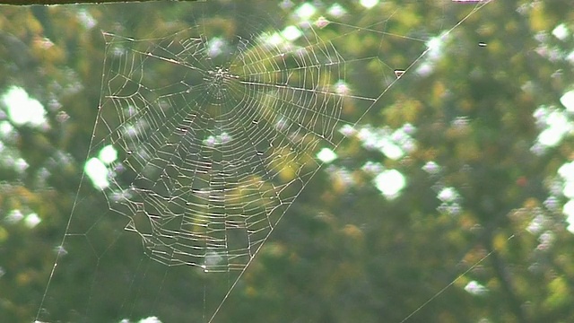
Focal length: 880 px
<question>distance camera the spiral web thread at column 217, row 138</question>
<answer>approx. 1015 mm</answer>
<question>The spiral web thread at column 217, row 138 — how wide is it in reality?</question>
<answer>approx. 276 mm</answer>
